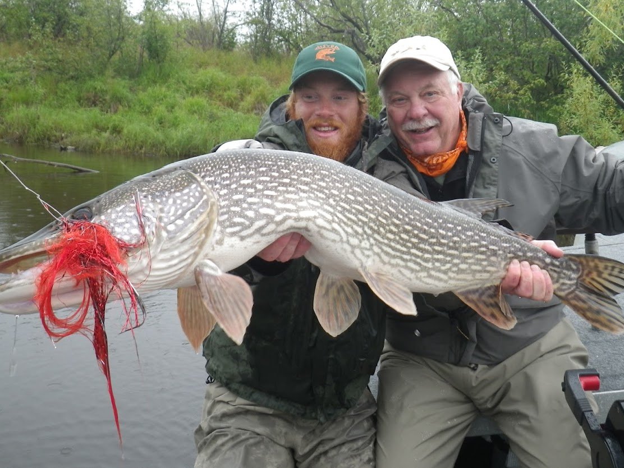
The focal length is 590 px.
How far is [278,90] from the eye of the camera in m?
20.8

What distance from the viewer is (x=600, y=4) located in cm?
1025

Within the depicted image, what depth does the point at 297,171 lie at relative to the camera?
2.02m

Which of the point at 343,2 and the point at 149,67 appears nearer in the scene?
the point at 343,2

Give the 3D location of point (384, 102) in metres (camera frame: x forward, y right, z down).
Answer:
(2.91, 0.35, -0.64)

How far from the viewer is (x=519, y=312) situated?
8.32 feet

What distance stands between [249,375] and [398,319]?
2.32 ft

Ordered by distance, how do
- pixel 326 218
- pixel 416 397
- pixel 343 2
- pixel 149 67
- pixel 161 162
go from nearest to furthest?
pixel 326 218 → pixel 416 397 → pixel 161 162 → pixel 343 2 → pixel 149 67

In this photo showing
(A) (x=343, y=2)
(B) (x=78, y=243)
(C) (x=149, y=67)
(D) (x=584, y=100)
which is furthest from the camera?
(C) (x=149, y=67)

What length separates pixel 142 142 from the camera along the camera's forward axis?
1545 centimetres

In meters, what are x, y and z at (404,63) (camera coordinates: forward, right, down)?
(2.72, 0.42, -0.78)

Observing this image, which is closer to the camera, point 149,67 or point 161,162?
point 161,162

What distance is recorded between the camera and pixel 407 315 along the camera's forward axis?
2.38 metres

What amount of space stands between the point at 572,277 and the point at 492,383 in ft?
1.79

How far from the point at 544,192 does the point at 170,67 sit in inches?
838

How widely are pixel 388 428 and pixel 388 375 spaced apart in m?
0.25

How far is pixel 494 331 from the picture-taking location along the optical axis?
2.50 meters

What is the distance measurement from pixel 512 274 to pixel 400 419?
76 cm

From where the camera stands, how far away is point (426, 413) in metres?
2.47

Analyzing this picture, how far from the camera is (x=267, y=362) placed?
2.37 metres

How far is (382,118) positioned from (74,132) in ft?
48.8

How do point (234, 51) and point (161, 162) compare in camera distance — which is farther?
point (234, 51)

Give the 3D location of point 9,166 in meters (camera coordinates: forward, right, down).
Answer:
(11.14, -5.71, -1.28)
